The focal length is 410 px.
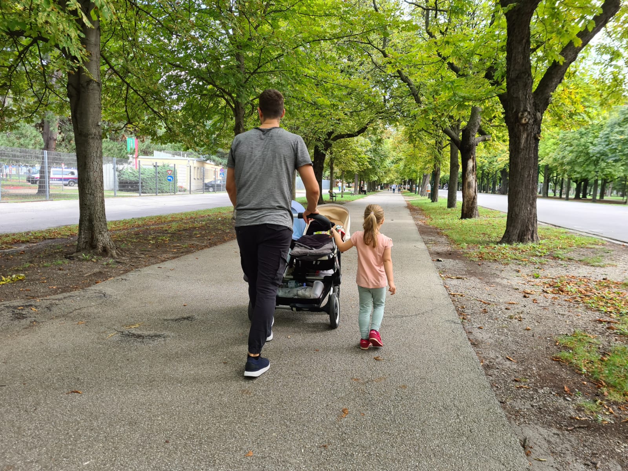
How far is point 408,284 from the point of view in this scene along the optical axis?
253 inches

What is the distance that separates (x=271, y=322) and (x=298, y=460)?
1223 millimetres

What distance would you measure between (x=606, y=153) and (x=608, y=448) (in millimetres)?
48214

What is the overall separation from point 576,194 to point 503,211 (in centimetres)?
3905

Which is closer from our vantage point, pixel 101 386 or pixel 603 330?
pixel 101 386

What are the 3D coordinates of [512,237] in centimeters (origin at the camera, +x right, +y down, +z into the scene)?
(491, 4, 1010)

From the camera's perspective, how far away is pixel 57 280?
19.2 feet

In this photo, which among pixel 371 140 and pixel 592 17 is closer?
pixel 592 17

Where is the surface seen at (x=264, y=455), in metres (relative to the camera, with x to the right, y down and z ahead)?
(-0.27, 1.22, 2.26)

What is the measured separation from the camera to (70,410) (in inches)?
105

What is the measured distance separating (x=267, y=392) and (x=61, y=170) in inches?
1098

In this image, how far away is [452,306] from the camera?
5.31m

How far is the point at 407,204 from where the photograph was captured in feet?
104

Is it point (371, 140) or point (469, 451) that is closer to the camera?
point (469, 451)

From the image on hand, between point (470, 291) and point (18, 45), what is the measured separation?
357 inches

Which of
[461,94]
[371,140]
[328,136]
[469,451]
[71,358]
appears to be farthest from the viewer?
[371,140]

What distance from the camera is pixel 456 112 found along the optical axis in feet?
36.6

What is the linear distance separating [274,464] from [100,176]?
677 cm

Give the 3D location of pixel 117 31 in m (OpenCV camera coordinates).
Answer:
(-4.53, -4.69, 9.42)

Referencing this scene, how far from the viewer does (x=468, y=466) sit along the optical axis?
222cm

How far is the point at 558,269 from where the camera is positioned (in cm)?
752

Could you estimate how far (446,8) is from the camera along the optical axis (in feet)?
41.9

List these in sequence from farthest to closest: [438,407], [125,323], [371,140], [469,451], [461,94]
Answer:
[371,140], [461,94], [125,323], [438,407], [469,451]
